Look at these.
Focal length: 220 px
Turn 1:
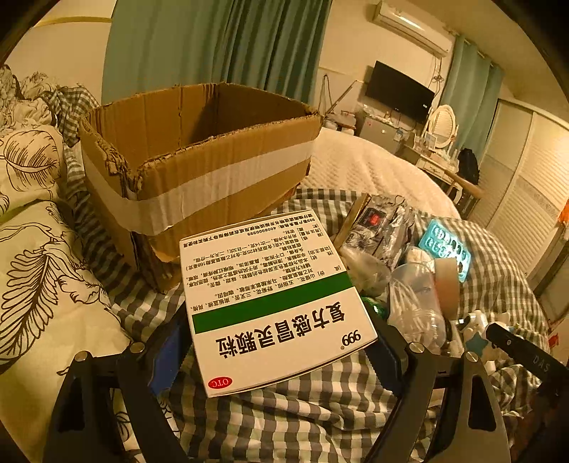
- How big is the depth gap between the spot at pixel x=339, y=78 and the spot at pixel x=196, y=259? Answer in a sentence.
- The depth of the spot at pixel x=339, y=78 exceeds that of the spot at pixel x=196, y=259 by 155.4 cm.
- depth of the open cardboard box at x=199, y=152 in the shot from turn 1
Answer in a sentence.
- From the lens, the open cardboard box at x=199, y=152 in the shot from turn 1 is about 12.3 cm away.
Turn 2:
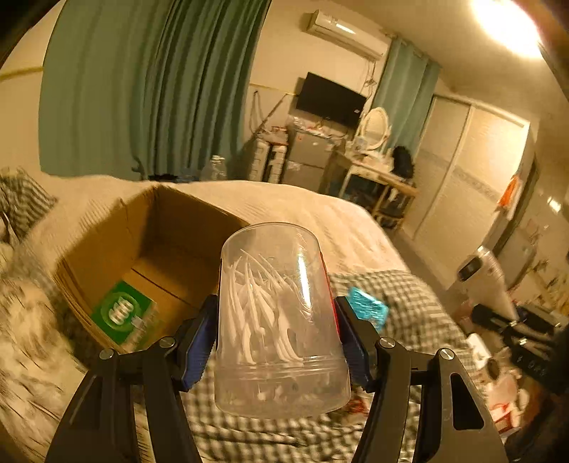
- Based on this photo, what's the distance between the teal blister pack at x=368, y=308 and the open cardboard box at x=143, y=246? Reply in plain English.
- Straight-line distance, the teal blister pack at x=368, y=308 to the open cardboard box at x=143, y=246: 48.2 cm.
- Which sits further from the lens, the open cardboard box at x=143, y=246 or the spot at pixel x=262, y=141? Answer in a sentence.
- Between the spot at pixel x=262, y=141 and the open cardboard box at x=143, y=246, the one lying at greater depth is the spot at pixel x=262, y=141.
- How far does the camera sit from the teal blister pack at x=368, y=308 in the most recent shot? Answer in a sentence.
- The camera's distance to the teal blister pack at x=368, y=308 in the most recent shot comes out to 40.7 cm.
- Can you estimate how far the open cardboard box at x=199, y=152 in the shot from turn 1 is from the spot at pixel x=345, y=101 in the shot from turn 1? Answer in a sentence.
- The segment joining the spot at pixel x=345, y=101 in the shot from turn 1 and the open cardboard box at x=199, y=152 in the shot from turn 1 has a length of 226.4 cm.
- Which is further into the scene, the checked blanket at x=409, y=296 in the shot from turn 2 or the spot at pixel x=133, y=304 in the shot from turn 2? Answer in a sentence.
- Comparing the checked blanket at x=409, y=296 in the shot from turn 2 with the spot at pixel x=133, y=304 in the shot from turn 2, the object at greater depth is the checked blanket at x=409, y=296 in the shot from turn 2.
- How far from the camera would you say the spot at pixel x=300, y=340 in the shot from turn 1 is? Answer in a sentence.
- The spot at pixel x=300, y=340 in the shot from turn 1 appears at a camera distance of 7.8 cm.
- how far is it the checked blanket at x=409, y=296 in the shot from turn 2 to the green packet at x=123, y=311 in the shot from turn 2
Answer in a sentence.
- Between the checked blanket at x=409, y=296 in the shot from turn 2 and the green packet at x=123, y=311 in the shot from turn 2, the distance is 54.5 cm.
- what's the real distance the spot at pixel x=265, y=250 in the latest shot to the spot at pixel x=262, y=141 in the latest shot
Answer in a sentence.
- The straight-line distance between the spot at pixel x=265, y=250 in the latest shot and the spot at pixel x=262, y=141 in the latest shot is 188.8 cm.
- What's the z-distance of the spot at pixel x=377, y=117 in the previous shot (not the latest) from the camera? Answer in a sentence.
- The distance from the camera to the spot at pixel x=377, y=117 in the previous shot (not the latest) is 161.1 cm.
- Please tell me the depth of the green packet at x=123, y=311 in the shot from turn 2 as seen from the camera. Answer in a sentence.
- Seen from the camera, the green packet at x=123, y=311 in the shot from turn 2 lies at a depth of 24.1 cm.
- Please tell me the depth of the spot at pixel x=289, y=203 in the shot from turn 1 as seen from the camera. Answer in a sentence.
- The spot at pixel x=289, y=203 in the shot from turn 1 lies at roughly 33.7 cm from the camera.
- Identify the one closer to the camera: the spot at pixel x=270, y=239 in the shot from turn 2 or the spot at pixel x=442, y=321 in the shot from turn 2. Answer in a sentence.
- Comparing the spot at pixel x=270, y=239 in the shot from turn 2 and the spot at pixel x=442, y=321 in the shot from turn 2, the smaller distance from the camera belongs to the spot at pixel x=270, y=239 in the shot from turn 2.
